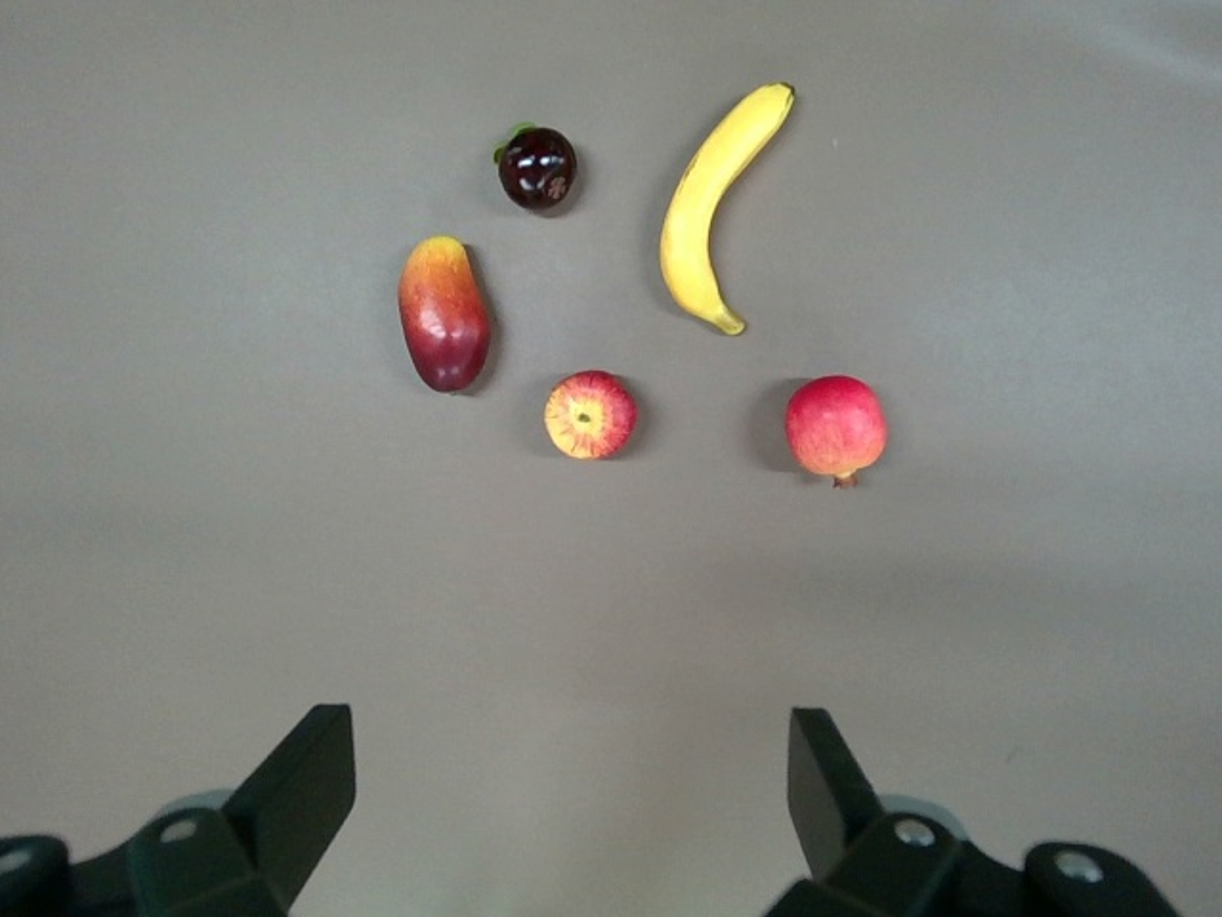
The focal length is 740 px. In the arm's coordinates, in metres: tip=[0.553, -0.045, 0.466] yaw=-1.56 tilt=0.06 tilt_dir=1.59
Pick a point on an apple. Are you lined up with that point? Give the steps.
Apple: at (590, 417)
Where the gripper would land: (636, 490)
Gap right in the image: about -0.031 m
Gap up in the image: about 0.064 m
Image right, in the arm's axes = (cos(yaw), sin(yaw)) = (cos(-1.56), sin(-1.56)) = (0.011, -1.000)
Image up, in the arm's axes = (-sin(yaw), cos(yaw)) = (1.000, 0.011)
Move = gap right * image right + gap up * image up = -0.031 * (0.011, -1.000) + 0.064 * (1.000, 0.011) = (0.064, 0.032) m
Goal = tip + move = (0.553, -0.045) + (0.064, 0.032) = (0.617, -0.013) m
Distance to move = sqrt(0.064^2 + 0.032^2) = 0.072 m
Lined up (within 0.02 m)? 0.072 >= 0.02, so no
